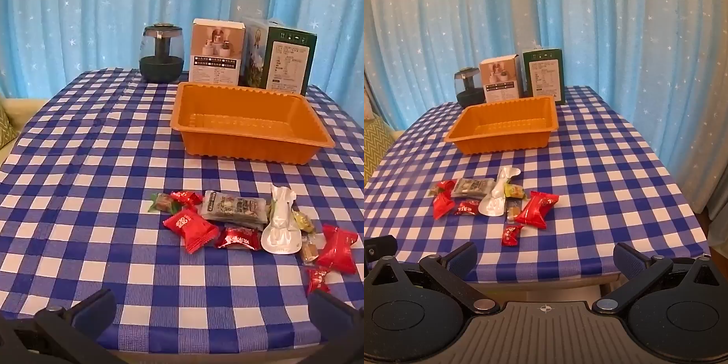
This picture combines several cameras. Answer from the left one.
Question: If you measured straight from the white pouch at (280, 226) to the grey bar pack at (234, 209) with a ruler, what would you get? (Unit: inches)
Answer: About 2.5 in apart.

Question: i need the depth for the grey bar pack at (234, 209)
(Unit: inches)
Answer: I'd estimate 14.9 in.

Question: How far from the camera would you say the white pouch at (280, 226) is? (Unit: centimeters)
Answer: Approximately 36.5 cm.

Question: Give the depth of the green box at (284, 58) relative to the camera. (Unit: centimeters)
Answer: I'd estimate 61.8 cm.

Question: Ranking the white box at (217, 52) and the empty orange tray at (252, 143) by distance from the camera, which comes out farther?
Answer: It's the white box.

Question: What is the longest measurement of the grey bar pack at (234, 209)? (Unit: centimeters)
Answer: I'd guess 8.7 cm.

